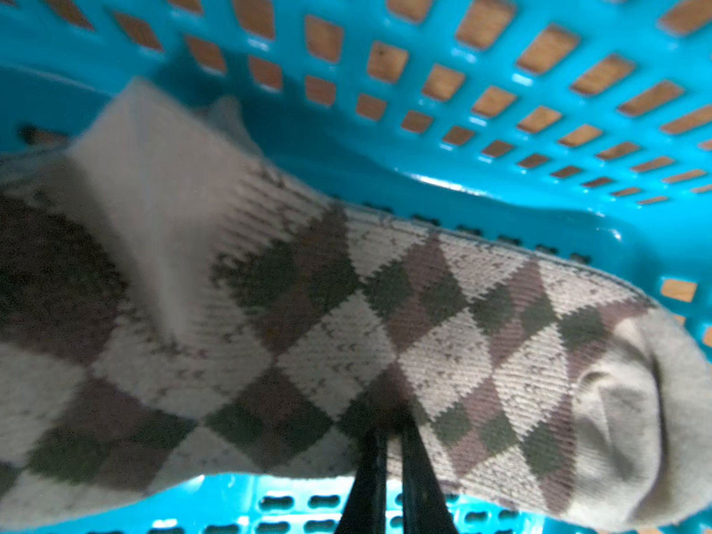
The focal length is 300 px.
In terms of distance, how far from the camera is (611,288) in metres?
0.083

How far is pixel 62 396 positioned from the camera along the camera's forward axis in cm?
7.3

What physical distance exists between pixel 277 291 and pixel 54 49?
0.072m

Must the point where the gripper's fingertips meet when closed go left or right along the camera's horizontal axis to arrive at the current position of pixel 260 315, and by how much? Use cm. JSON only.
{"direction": "left", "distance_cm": 3.3}

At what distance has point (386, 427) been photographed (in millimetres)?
87

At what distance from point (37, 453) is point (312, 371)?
0.061 metres

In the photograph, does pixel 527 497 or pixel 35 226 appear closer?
pixel 35 226

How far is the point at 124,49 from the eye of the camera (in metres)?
0.072

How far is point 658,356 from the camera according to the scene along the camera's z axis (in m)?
0.084

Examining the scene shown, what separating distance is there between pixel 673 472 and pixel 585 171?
9.3cm

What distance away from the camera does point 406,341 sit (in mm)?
82

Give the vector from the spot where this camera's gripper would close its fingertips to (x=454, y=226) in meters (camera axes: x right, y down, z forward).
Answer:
(0.026, -0.064, 0.008)

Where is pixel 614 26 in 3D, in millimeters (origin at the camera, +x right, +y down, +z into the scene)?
(43, -38, 46)

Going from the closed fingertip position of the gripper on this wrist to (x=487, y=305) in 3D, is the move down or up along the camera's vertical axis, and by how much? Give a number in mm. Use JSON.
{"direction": "up", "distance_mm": 40}

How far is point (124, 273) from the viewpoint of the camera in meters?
0.074

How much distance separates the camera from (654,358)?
0.277ft

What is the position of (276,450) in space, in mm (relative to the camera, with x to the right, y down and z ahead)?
(-22, 49, 87)

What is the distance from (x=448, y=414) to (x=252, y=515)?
78mm

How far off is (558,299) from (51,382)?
12.9 cm

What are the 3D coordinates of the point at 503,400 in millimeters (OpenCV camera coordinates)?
(45, 38, 87)

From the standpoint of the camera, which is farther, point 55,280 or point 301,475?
point 301,475

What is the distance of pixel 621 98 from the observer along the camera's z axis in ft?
0.189

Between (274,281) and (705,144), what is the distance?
0.110 meters

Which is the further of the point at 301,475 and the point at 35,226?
the point at 301,475

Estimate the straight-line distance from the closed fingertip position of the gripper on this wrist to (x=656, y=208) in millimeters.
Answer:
120
